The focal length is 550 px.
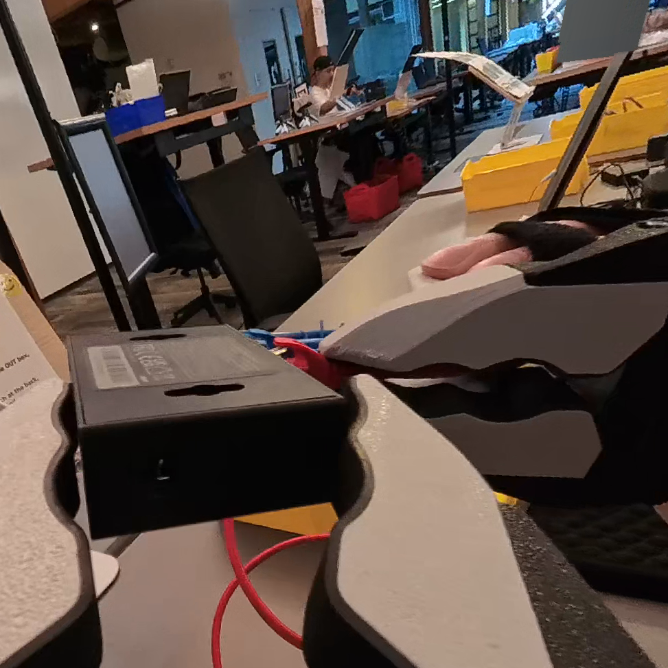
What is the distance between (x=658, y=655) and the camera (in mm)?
385

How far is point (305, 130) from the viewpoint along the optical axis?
4466mm

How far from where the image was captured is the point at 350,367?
0.171 metres

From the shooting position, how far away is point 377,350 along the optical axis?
0.164 meters

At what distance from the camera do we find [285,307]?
165.2 cm

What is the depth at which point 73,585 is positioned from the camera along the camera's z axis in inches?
2.51

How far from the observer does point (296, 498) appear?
4.55 inches

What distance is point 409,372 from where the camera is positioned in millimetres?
175
